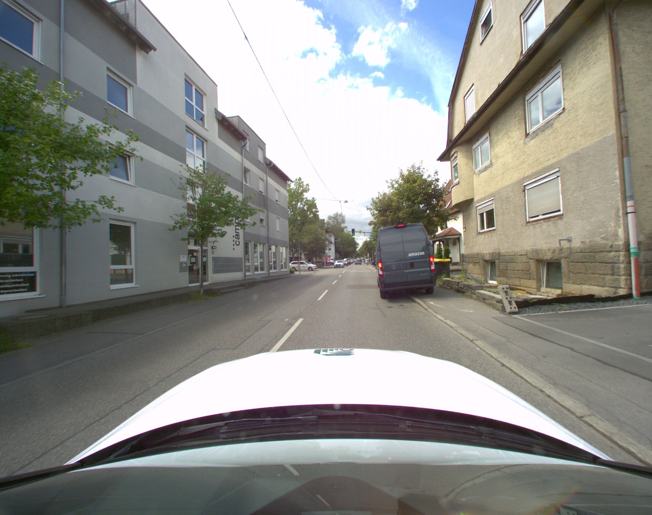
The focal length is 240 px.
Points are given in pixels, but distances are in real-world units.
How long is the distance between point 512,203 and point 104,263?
1613 centimetres

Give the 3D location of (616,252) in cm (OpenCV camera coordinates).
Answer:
(735, -9, 626)

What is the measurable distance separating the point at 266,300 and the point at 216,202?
4.45 meters

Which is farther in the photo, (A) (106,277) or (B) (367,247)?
(B) (367,247)

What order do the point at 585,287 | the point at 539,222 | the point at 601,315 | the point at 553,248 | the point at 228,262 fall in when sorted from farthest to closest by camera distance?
the point at 228,262, the point at 539,222, the point at 553,248, the point at 585,287, the point at 601,315

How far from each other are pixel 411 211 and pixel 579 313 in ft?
42.6

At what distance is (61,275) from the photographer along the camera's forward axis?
25.3 ft

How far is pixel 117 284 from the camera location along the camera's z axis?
377 inches

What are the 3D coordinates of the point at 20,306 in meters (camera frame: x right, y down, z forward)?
(-8.63, 1.38, 6.78)

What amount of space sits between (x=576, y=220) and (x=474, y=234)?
19.8 feet

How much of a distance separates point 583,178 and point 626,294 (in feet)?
10.9

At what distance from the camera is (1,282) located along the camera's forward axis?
771 centimetres

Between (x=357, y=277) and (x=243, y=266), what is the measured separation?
9183 mm

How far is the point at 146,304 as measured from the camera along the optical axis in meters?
8.87

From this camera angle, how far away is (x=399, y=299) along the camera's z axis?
9.22 meters

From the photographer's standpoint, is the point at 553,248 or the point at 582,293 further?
the point at 553,248

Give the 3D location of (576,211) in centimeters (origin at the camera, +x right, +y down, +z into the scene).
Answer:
(740, -131, 734)

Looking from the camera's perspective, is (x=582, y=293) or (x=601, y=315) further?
(x=582, y=293)

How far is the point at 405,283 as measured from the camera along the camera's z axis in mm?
8761

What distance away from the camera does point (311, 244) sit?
142ft

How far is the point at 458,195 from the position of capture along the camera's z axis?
46.1 feet

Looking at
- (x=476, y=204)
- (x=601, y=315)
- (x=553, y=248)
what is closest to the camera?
(x=601, y=315)

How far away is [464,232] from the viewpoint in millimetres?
14412
